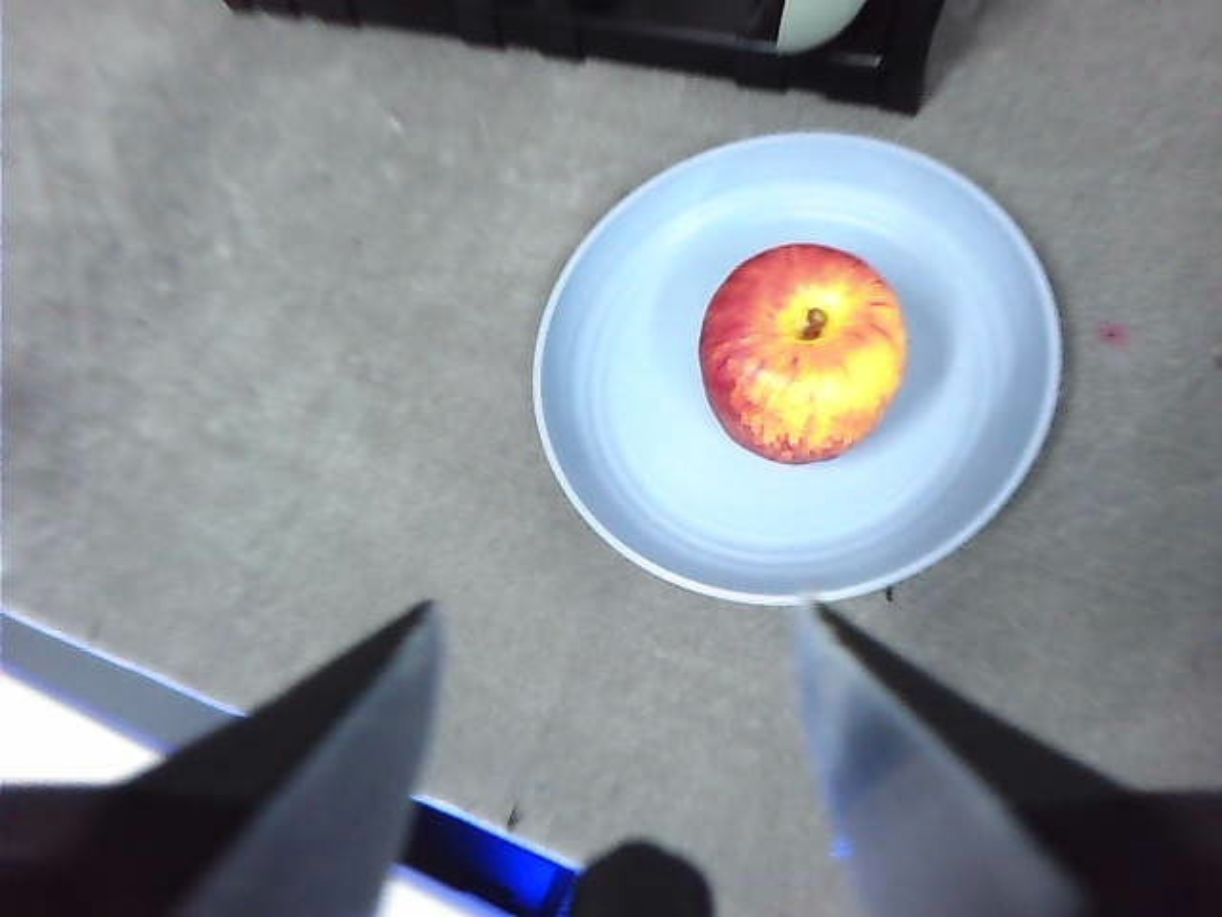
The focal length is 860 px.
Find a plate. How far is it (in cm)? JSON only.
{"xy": [728, 524], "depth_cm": 34.0}
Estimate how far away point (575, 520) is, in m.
0.356
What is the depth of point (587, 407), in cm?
35.9
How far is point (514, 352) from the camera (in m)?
0.390
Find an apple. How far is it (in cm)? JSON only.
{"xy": [804, 339], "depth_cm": 29.0}
